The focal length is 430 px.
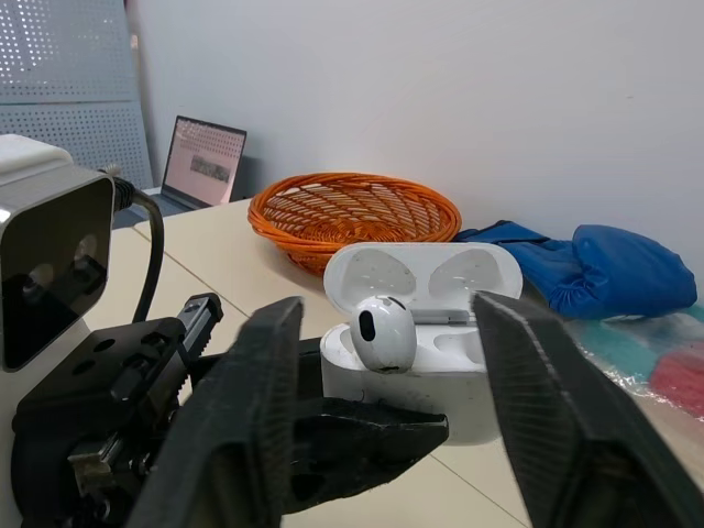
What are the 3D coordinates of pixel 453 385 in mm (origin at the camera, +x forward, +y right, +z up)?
(114, 26, -32)

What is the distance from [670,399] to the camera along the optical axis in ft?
1.244

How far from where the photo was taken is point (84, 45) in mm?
1191

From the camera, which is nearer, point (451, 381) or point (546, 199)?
point (451, 381)

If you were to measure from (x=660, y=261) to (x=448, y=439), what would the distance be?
18.02 inches

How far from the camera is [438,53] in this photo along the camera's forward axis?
653 millimetres

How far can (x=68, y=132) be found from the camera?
4.077 feet

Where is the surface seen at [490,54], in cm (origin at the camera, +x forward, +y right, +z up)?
(60.3, 19.2, 30.1)

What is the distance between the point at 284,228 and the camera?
2.135 ft

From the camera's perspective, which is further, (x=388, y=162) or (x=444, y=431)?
(x=388, y=162)

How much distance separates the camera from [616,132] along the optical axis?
526 mm

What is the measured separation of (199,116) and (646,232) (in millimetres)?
1046

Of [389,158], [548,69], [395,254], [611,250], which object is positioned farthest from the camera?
[389,158]

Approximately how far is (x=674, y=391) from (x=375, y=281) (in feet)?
1.314

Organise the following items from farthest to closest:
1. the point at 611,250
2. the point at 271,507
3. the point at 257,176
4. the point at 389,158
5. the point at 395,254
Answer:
the point at 257,176
the point at 389,158
the point at 611,250
the point at 395,254
the point at 271,507

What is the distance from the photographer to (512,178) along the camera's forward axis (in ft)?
2.055

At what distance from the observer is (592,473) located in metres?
0.064

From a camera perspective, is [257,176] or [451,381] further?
[257,176]

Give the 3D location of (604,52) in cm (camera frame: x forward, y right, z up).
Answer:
(51.3, 30.4, 26.0)

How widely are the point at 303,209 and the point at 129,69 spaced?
0.980m

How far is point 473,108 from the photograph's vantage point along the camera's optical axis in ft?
2.095

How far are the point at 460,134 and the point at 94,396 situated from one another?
2.119 ft

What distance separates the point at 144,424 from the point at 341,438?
2.09 inches
